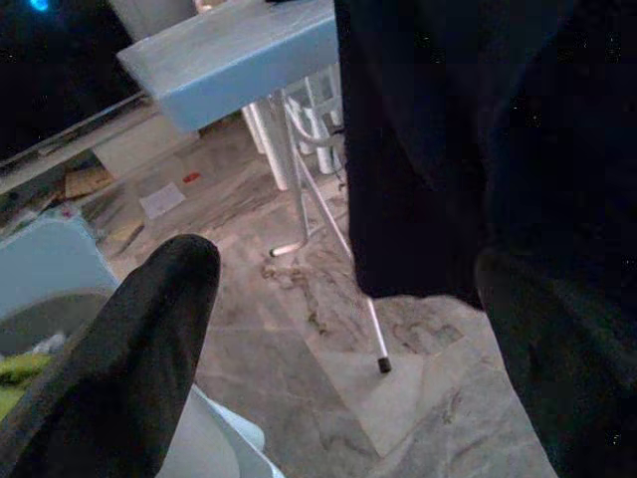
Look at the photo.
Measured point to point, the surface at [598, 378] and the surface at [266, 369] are 1.05 m apart.
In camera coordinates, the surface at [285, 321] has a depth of 1.15 m.
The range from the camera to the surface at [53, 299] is 0.45 m.
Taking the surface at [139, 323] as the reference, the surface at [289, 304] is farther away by 1.13 m.
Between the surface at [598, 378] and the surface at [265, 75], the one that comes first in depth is the surface at [598, 378].
